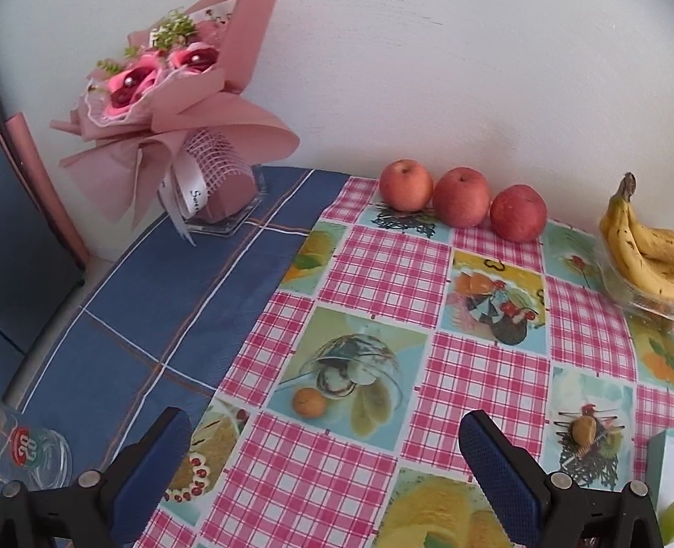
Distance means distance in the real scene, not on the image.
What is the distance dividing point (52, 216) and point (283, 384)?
130.9 centimetres

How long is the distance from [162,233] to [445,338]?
423 mm

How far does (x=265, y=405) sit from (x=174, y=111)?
0.276 meters

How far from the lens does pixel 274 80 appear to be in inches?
17.21

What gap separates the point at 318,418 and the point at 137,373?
0.200 meters

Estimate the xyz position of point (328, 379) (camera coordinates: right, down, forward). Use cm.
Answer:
(-0.7, 9.1, 26.9)

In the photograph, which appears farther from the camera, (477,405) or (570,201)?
(570,201)

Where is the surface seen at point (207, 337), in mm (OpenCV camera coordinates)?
(-133, 63, 308)

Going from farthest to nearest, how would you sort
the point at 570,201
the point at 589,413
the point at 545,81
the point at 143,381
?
the point at 570,201 > the point at 545,81 > the point at 143,381 > the point at 589,413

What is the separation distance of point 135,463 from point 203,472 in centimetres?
19.6

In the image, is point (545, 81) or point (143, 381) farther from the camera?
point (545, 81)

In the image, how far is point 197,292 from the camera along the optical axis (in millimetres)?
353

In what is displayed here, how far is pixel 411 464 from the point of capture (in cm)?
21.1

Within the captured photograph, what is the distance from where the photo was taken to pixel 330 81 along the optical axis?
414 millimetres

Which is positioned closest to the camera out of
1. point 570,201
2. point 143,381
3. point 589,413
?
point 589,413

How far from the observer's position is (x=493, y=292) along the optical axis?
0.315 m

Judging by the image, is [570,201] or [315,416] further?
[570,201]

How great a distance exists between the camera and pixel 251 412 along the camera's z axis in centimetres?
25.1

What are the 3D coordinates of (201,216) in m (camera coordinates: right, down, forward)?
(-0.183, -0.082, 0.408)

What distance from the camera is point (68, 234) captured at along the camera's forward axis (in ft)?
3.308

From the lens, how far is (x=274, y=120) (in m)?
0.281

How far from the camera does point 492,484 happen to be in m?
0.072

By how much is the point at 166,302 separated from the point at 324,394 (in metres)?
0.223
